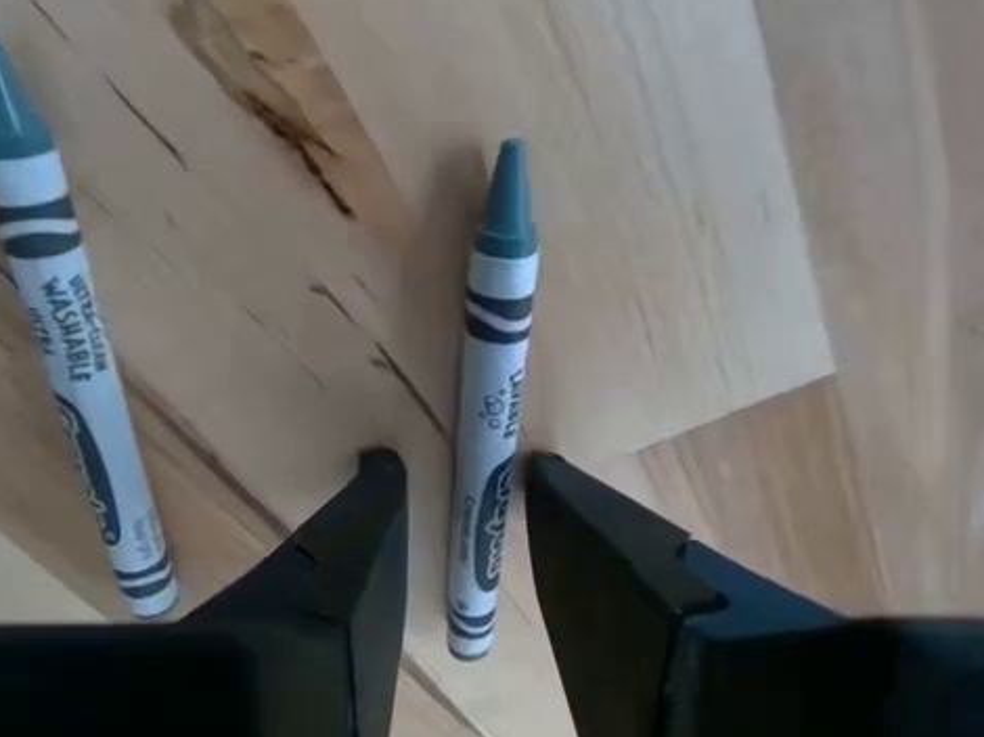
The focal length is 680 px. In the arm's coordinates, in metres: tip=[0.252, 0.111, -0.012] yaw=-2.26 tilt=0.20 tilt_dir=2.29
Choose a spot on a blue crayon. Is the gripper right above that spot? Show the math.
Blue crayon: at (13, 141)
Spot straight below the gripper: (475, 480)
Error right in the picture ≈ -0.054 m
Error up in the picture ≈ 0.054 m
Picture right, in the arm's axes = (cos(yaw), sin(yaw)) = (cos(-2.26), sin(-2.26)) = (-0.636, -0.772)
Picture up, in the arm's axes = (-sin(yaw), cos(yaw)) = (0.772, -0.636)
Move = error right × picture right + error up × picture up = -0.054 × (-0.636, -0.772) + 0.054 × (0.772, -0.636) = (0.076, 0.007) m
Target = tip + move = (0.252, 0.111) + (0.076, 0.007) = (0.328, 0.118) m
Distance to move = √(0.076² + 0.007²) = 0.076 m
Lined up (within 0.02 m)? 0.076 ≥ 0.02, so no
